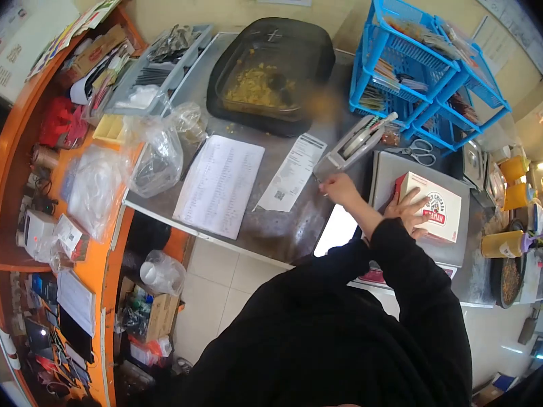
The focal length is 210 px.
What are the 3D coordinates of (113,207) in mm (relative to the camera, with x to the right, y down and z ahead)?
(-492, 13, 520)

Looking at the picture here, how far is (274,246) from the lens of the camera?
496 millimetres

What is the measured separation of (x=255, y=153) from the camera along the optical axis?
53.9cm

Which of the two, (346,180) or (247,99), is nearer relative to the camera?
(346,180)

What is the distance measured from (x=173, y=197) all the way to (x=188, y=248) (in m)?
0.728

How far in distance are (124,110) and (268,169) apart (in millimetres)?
492

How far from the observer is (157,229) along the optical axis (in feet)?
3.803

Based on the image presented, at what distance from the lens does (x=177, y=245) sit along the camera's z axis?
1137mm

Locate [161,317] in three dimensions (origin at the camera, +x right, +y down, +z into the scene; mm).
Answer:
(-590, 623, 904)

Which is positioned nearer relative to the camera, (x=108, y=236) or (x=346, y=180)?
(x=346, y=180)

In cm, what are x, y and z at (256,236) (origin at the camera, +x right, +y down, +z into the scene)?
(-3.6, 7.9, 50.6)

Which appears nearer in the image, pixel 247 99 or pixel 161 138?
pixel 161 138

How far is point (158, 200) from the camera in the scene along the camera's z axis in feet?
1.734

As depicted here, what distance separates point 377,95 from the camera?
0.499 metres

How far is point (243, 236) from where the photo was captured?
1.672ft

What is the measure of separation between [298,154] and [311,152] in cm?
3.4

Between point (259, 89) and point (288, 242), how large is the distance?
0.453m

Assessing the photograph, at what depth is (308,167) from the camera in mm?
530

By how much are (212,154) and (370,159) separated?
42.0cm

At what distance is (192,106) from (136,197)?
1.037 ft

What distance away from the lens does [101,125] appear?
52.9 centimetres
